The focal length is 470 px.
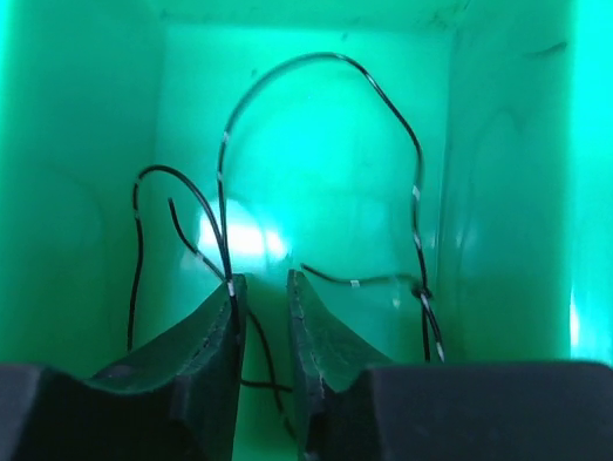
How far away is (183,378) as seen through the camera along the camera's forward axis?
6.7 cm

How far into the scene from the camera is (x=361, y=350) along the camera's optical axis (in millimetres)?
86

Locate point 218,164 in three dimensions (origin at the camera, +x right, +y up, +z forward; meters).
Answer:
(-0.030, 0.022, 0.156)

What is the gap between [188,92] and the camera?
15.7 centimetres

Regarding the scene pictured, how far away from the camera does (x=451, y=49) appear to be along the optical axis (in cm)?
15.2

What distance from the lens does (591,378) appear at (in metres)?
0.035

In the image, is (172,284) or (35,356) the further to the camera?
(172,284)

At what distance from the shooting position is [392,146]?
0.504ft

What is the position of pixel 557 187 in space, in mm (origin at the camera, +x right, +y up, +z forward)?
(44, 8, 82)

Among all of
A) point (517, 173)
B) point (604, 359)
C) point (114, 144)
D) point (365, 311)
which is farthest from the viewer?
point (365, 311)

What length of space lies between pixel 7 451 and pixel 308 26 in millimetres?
150

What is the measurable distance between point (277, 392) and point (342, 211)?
63mm

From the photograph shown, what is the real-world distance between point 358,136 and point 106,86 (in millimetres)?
79

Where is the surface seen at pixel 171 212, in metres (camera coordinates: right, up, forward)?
(-0.046, 0.006, 0.155)

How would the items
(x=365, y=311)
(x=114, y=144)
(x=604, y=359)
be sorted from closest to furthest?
1. (x=604, y=359)
2. (x=114, y=144)
3. (x=365, y=311)

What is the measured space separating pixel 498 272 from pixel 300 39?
0.100 m

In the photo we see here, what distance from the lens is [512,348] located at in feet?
0.321

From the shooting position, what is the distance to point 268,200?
15.5 cm

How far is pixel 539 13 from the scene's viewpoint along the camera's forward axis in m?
0.091

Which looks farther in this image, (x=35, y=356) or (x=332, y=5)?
(x=332, y=5)

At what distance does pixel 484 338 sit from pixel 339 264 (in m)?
0.053

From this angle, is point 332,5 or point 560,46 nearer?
point 560,46

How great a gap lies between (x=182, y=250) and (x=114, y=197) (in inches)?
1.27
